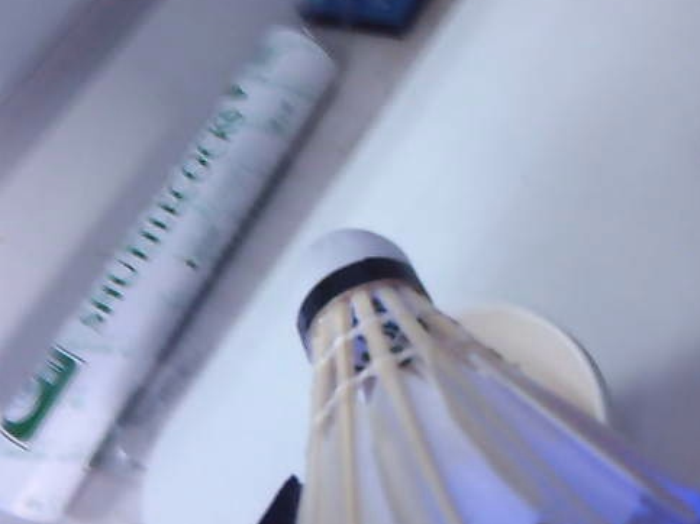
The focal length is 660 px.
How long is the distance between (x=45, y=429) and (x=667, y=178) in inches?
15.80

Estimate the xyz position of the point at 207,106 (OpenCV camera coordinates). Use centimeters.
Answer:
(-12.7, -13.9, 58.9)

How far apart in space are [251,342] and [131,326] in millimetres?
120

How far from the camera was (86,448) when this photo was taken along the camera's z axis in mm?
458

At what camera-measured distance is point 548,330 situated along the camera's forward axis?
0.20 m

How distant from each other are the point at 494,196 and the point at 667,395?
137mm

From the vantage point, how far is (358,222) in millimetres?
394

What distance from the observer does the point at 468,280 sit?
1.099 ft

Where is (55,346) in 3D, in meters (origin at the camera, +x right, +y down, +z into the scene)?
(-0.202, 0.058, 0.468)

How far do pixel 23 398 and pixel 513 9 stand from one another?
413mm

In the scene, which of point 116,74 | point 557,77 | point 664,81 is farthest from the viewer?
point 116,74

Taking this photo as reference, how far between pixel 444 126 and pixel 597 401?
9.73 inches

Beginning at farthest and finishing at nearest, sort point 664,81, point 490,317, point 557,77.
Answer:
point 557,77 > point 664,81 > point 490,317

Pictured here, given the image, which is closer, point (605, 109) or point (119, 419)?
point (605, 109)

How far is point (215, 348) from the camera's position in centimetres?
48.1

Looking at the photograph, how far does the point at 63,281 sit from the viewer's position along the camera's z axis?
553 millimetres

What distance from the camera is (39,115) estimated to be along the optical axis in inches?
19.78

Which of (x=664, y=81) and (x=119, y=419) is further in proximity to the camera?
(x=119, y=419)

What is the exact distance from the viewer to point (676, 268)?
0.28 metres

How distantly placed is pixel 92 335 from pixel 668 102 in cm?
38.5

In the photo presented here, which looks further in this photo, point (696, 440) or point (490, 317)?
point (696, 440)

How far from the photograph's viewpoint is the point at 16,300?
1.753 ft

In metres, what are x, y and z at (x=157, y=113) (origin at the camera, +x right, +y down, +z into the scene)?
(-0.163, -0.126, 0.561)
